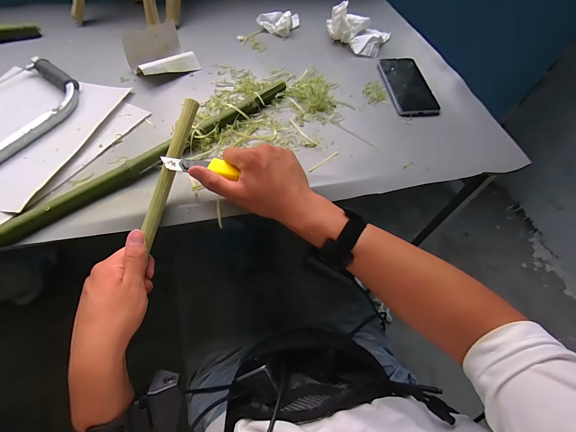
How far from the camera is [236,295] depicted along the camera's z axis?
57.7 centimetres

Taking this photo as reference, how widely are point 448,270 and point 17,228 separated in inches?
18.92

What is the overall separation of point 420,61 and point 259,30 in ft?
1.126

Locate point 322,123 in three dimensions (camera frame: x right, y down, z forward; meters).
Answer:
(0.057, -0.154, 0.481)

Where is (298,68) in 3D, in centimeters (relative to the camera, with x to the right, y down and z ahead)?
(2.2, -30.7, 60.1)

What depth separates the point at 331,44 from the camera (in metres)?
0.625

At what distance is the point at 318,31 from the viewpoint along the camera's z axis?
642 mm

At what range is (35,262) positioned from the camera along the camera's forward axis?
0.987m

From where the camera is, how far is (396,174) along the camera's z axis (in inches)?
16.49

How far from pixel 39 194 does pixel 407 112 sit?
570mm

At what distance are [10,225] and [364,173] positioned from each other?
447 millimetres

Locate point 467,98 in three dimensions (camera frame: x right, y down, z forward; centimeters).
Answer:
(31.7, -20.8, 51.5)

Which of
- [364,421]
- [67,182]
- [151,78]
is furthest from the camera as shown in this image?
[151,78]

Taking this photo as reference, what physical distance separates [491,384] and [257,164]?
0.999 ft

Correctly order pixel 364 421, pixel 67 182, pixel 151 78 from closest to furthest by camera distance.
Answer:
pixel 364 421 < pixel 67 182 < pixel 151 78

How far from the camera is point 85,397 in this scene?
252 mm

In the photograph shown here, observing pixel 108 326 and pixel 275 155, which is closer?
pixel 108 326

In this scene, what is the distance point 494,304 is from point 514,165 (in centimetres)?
26.1

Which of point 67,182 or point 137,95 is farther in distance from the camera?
point 137,95

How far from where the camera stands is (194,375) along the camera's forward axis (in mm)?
495

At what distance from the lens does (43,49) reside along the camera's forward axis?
0.566 metres

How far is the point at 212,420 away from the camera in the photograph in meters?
0.441

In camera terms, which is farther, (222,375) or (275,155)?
(222,375)
